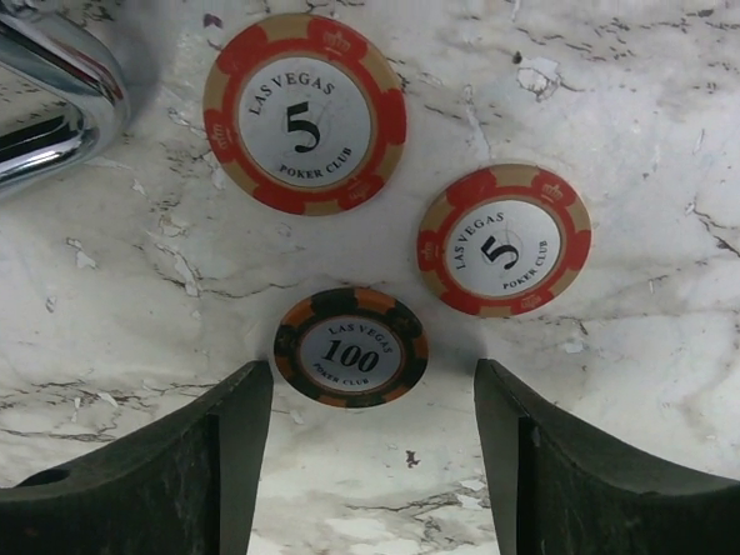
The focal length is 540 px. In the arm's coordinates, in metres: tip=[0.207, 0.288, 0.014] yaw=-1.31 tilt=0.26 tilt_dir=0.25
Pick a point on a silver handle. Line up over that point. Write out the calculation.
Silver handle: at (10, 31)
Going straight down, the gripper lands at: (375, 371)
Error right in the image ≈ -0.045 m
Error up in the image ≈ 0.090 m
Image right, in the arm's axes = (cos(yaw), sin(yaw)) = (cos(-1.31), sin(-1.31)) = (0.258, -0.966)
Image up, in the arm's axes = (-sin(yaw), cos(yaw)) = (0.966, 0.258)
Move = error right × image right + error up × image up = -0.045 × (0.258, -0.966) + 0.090 × (0.966, 0.258) = (0.075, 0.067) m
New position = tip + move = (0.207, 0.288) + (0.075, 0.067) = (0.282, 0.355) m
Distance to move = √(0.075² + 0.067²) = 0.101 m
Lined up before moving (within 0.02 m)? 0.101 ≥ 0.02, so no
